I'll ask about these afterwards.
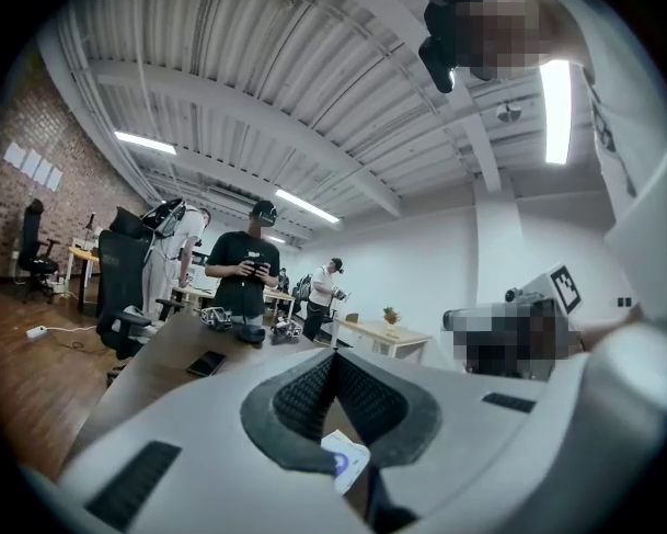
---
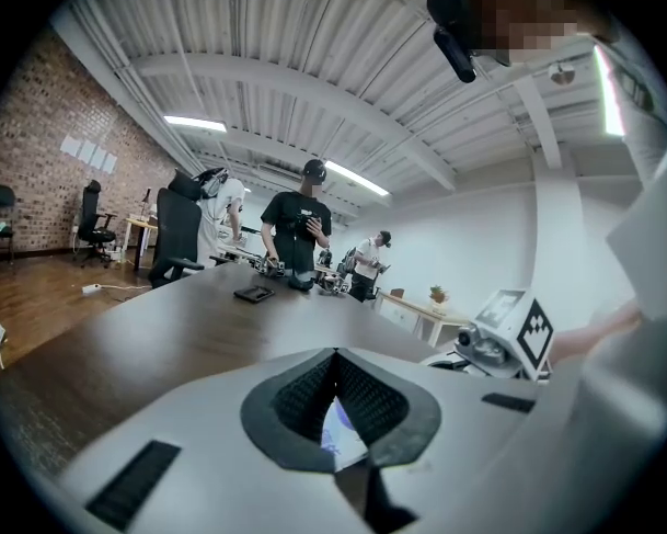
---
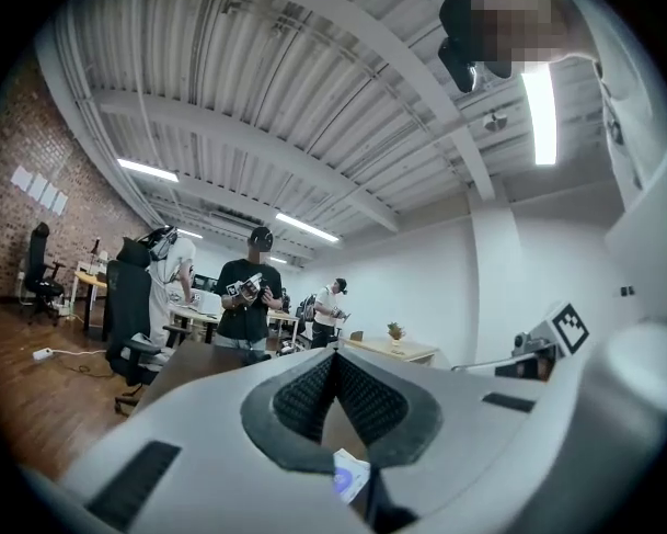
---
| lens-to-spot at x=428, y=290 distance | 2.2m |
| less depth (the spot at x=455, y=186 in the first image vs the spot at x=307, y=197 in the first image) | the spot at x=455, y=186 in the first image |
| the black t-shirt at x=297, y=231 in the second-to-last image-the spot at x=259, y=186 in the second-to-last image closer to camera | the black t-shirt at x=297, y=231 in the second-to-last image |
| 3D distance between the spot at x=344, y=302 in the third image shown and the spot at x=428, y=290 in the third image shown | 1.9m |
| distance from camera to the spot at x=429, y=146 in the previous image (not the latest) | 1.9m |
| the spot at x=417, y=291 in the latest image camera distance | 2.4m |
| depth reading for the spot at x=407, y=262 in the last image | 2.6m |
